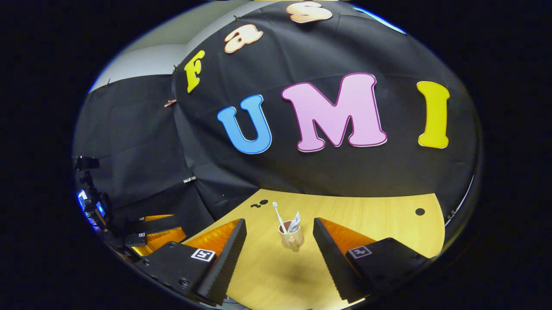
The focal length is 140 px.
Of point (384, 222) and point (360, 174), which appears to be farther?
point (360, 174)

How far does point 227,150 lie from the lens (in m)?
0.837

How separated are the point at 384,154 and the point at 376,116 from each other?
0.552 ft

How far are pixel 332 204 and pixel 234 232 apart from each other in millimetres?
629

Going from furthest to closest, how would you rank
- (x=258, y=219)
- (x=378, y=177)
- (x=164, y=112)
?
(x=164, y=112), (x=258, y=219), (x=378, y=177)

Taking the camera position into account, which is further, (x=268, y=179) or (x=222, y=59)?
(x=268, y=179)

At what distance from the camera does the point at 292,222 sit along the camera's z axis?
0.417m

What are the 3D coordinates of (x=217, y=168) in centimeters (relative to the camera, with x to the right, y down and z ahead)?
(-44.4, 8.8, 96.7)

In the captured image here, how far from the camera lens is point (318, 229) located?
0.384 feet

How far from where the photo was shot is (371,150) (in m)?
0.435

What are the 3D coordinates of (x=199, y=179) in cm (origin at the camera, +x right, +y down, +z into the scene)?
(-61.0, 19.0, 96.5)

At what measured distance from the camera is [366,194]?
0.547 metres

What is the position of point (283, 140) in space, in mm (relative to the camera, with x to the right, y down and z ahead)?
(34, -93, 610)

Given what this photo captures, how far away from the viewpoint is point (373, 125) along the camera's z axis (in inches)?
15.29

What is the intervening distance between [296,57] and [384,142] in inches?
19.26

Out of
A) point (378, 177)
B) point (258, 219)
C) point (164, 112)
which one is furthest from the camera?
point (164, 112)

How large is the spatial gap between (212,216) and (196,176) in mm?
433

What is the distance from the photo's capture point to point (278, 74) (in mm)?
454

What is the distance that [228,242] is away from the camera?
87mm

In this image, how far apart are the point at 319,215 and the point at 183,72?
52.17 inches

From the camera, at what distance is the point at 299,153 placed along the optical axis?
0.611 metres

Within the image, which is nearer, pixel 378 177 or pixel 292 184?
pixel 378 177

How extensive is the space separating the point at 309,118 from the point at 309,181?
363 mm
